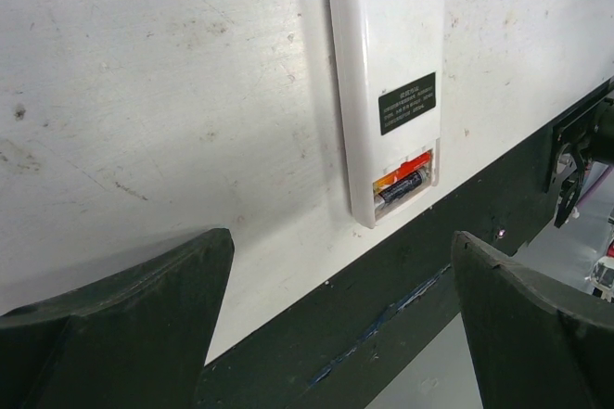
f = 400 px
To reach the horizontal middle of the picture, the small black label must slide left.
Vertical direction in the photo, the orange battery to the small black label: up.
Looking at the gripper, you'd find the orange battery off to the right in this shot.
